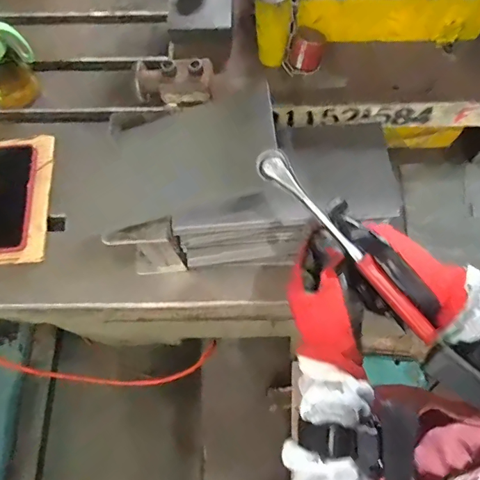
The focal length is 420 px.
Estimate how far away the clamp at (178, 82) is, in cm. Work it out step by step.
Opposite edges: (133, 80), (213, 77)
True size ≈ 9.5 cm
Apparent size = √((213 - 133)² + (80 - 77)²) = 80 px
Distance from the camera = focal length · true size / apparent size = 420 · 9.5 / 80 = 49.9 cm
